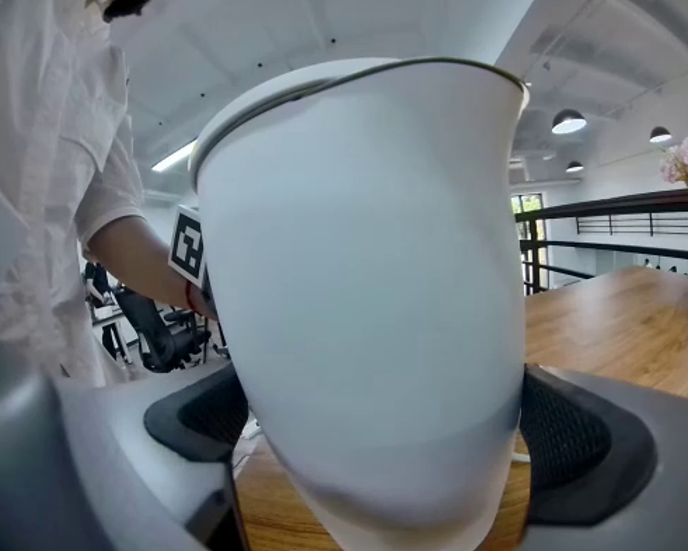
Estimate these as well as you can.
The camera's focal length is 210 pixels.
When pixel (533, 302) and pixel (548, 352) are compared by camera distance, the farther is pixel (533, 302).
When pixel (562, 212) and pixel (555, 325) are compared by camera distance, the farther is pixel (562, 212).
When pixel (521, 182) and pixel (534, 342) are compared by camera distance, the farther is pixel (521, 182).
In camera coordinates, pixel (548, 311) has a depth of 0.313 m.
